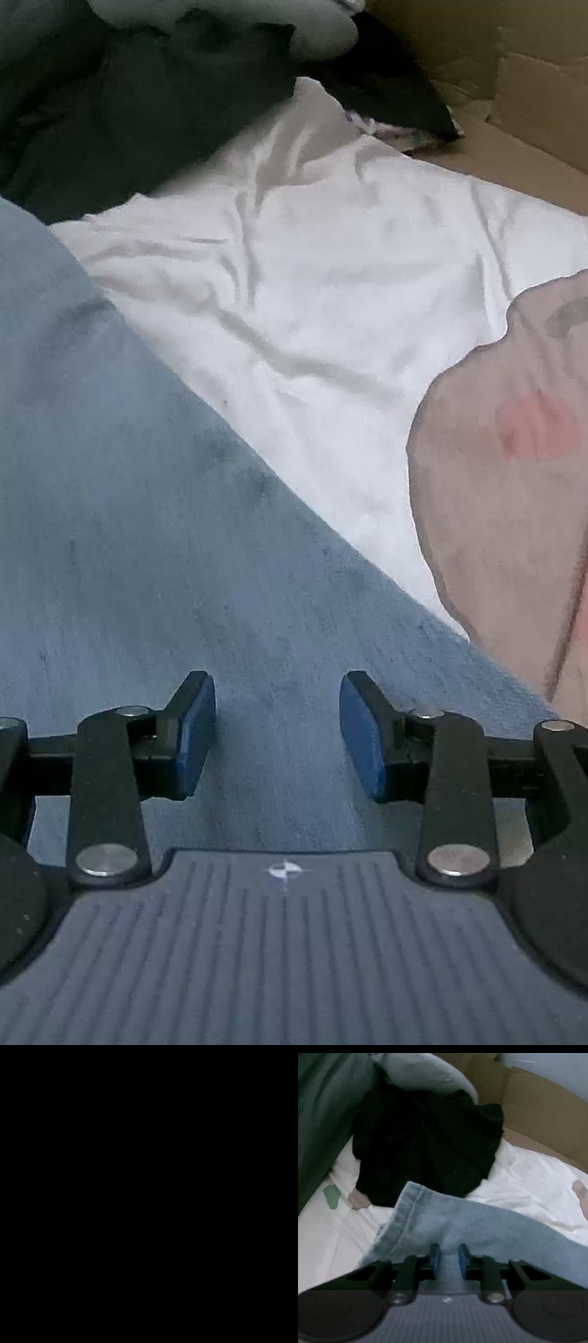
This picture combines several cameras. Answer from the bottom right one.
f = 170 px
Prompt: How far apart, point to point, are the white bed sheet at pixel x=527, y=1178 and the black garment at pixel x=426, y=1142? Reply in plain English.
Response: The Euclidean distance from the white bed sheet at pixel x=527, y=1178 to the black garment at pixel x=426, y=1142 measures 8.4 inches.

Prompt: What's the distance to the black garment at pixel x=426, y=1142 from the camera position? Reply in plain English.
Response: The black garment at pixel x=426, y=1142 is at a depth of 9.3 inches.

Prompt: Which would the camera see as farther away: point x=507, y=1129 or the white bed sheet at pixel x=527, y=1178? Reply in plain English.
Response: Comparing the white bed sheet at pixel x=527, y=1178 and point x=507, y=1129, the more distant object is point x=507, y=1129.

